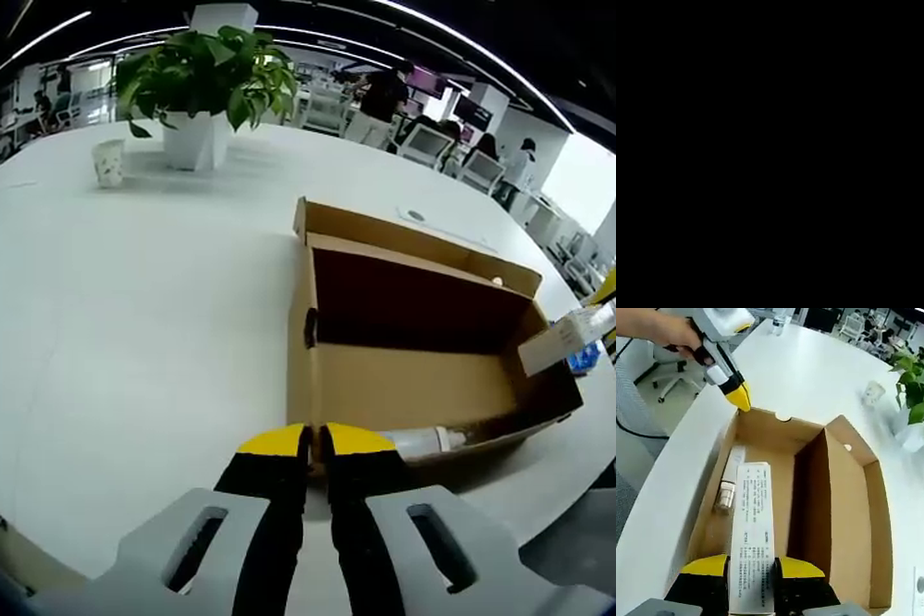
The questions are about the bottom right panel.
Prompt: How far into the scene is the long white printed pack at (754, 528), counting from the camera? In m, please.
Response: ~0.113 m

Prompt: Ignore everything else; how wide is the long white printed pack at (754, 528)? In m, please.
Response: ~0.025 m

